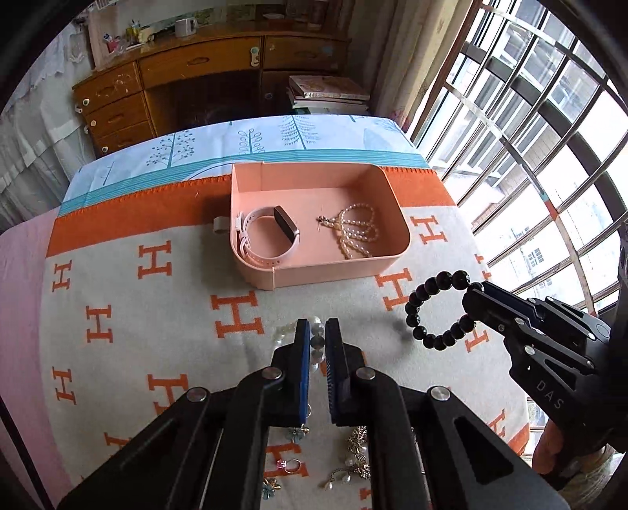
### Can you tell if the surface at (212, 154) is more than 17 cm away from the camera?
yes

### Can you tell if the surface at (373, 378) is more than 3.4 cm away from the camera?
yes

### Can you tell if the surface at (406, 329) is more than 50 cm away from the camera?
no

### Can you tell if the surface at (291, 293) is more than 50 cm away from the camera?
no

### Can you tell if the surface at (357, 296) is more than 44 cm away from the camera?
no

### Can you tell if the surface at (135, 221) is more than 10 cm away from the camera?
yes

